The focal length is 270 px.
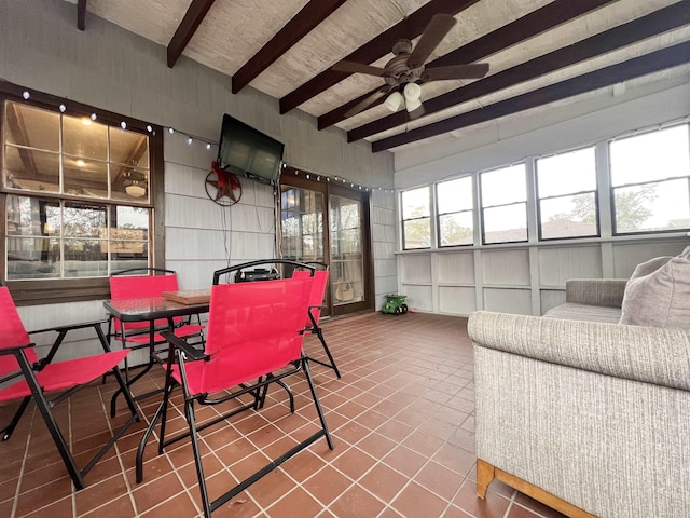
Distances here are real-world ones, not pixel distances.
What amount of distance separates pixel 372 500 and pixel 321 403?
89 centimetres

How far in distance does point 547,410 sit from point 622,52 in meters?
4.53

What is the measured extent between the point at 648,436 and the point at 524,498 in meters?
0.63

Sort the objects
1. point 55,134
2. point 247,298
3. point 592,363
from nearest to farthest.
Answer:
point 592,363
point 247,298
point 55,134

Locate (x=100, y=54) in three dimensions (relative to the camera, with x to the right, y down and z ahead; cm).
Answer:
(-239, -200, 267)

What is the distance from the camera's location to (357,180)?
213 inches

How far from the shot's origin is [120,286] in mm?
2361

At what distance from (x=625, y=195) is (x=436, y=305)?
3.29 metres

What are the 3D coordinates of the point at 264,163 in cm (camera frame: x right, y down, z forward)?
(-105, -125, 358)

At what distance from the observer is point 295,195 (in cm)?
448

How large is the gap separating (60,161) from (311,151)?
10.0ft

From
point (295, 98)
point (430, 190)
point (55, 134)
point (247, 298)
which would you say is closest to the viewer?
point (247, 298)

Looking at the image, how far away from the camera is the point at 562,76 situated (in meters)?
3.69

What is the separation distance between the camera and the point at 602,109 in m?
3.96

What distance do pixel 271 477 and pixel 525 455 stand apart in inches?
44.6

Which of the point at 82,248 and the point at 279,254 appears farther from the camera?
the point at 279,254

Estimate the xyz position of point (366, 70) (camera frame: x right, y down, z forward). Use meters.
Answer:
(0.20, -1.79, 2.60)

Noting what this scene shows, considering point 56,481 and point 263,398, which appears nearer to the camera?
point 56,481

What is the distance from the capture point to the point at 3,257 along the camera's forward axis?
2.23m

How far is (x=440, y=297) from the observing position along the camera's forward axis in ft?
18.3

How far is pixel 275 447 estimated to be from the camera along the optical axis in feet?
5.04

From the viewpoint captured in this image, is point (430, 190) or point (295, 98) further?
point (430, 190)

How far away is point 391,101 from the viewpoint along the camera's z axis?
9.45 ft
